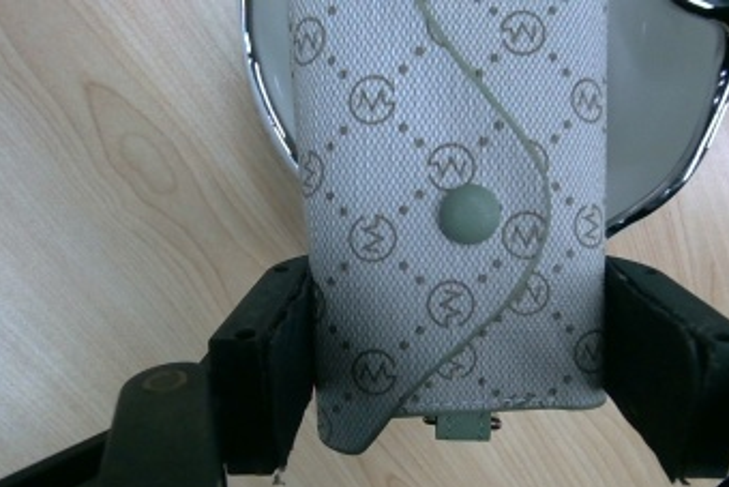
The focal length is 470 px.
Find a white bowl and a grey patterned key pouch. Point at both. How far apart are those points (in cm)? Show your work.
White bowl: pixel (672, 127), depth ~ 12.6 cm
Grey patterned key pouch: pixel (451, 112), depth ~ 7.9 cm
Offset in the image plane ~ 6.4 cm
Depth offset = 12.6 - 7.9 = 4.7 cm
Total distance = sqrt(offset in the image plane**2 + depth offset**2) = sqrt(6.4**2 + 4.7**2) = 7.9 cm
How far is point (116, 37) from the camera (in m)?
0.16
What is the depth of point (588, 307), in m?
0.09
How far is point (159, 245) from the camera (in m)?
0.18
